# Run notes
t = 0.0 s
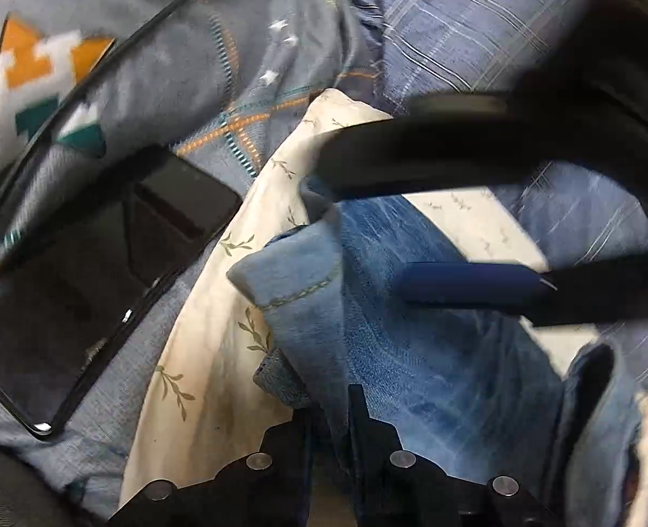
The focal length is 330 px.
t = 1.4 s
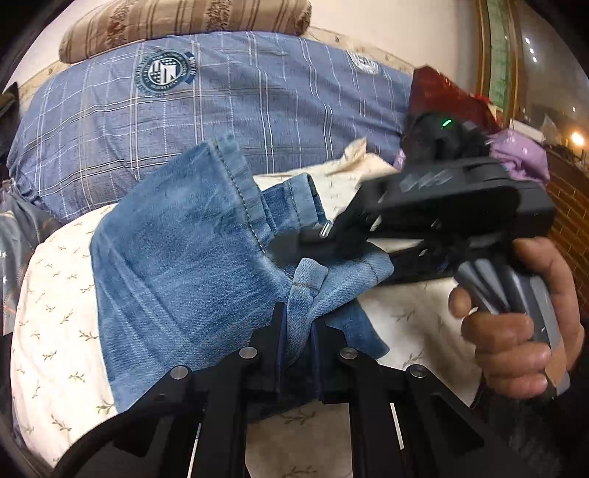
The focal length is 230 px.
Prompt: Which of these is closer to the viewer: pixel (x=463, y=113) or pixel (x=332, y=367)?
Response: Of pixel (x=463, y=113) and pixel (x=332, y=367), the lower depth value goes to pixel (x=332, y=367).

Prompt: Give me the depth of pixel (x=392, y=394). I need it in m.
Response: From the viewpoint of this photo, pixel (x=392, y=394) is 0.062 meters away.

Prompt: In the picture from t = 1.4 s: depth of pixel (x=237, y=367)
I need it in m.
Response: By my estimate, pixel (x=237, y=367) is 0.070 meters from the camera.

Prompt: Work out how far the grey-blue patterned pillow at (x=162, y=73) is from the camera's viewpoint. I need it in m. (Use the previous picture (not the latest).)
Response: The picture puts the grey-blue patterned pillow at (x=162, y=73) at a depth of 0.176 meters.

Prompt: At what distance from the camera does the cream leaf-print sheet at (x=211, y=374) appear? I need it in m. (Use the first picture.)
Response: The distance from the camera to the cream leaf-print sheet at (x=211, y=374) is 0.118 meters.

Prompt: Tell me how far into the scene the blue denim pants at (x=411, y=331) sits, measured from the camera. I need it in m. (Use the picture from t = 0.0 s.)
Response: From the lens, the blue denim pants at (x=411, y=331) are about 0.138 meters away.

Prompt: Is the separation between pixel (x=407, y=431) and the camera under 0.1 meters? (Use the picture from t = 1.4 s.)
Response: Yes

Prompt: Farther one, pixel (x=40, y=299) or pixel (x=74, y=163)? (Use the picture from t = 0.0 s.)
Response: Of pixel (x=40, y=299) and pixel (x=74, y=163), the one farther from the camera is pixel (x=74, y=163).

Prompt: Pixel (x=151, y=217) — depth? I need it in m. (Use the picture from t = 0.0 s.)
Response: The range from the camera to pixel (x=151, y=217) is 0.157 meters.

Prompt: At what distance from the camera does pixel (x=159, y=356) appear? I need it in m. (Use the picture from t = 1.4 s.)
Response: The depth at pixel (x=159, y=356) is 0.103 meters.

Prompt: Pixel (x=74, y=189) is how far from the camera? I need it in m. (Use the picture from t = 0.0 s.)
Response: The distance from the camera to pixel (x=74, y=189) is 0.142 meters.

